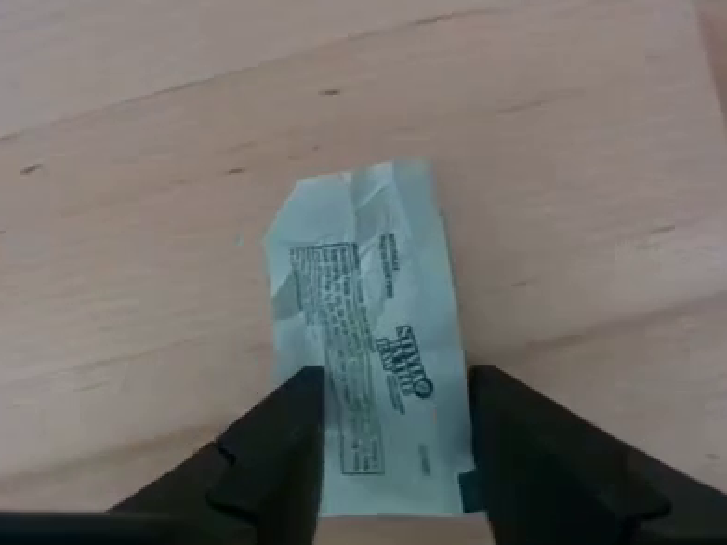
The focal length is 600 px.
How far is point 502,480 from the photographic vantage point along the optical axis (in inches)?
3.43

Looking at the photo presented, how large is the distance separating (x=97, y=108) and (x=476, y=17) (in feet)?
0.208

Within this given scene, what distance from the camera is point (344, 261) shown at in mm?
94

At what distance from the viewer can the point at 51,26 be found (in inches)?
3.84

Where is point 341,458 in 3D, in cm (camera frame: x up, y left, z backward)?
(-2.9, 0.4, -9.4)

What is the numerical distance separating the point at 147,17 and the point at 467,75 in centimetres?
5.3

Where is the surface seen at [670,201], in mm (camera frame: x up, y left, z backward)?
(11, -48, -97)

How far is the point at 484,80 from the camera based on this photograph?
97mm

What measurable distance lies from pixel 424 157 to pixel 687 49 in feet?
0.143

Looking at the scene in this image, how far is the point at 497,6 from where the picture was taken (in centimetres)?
9.7

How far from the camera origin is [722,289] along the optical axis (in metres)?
0.097

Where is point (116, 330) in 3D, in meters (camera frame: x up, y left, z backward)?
(-0.010, 0.042, -0.098)

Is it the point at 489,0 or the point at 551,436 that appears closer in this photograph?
the point at 551,436

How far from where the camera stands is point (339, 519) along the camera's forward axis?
0.322 feet

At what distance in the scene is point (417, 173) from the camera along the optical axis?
0.096 metres

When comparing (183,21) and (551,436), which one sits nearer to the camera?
(551,436)

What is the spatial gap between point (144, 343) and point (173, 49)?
0.160ft

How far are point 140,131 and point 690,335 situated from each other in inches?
3.71

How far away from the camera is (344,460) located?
0.307 feet
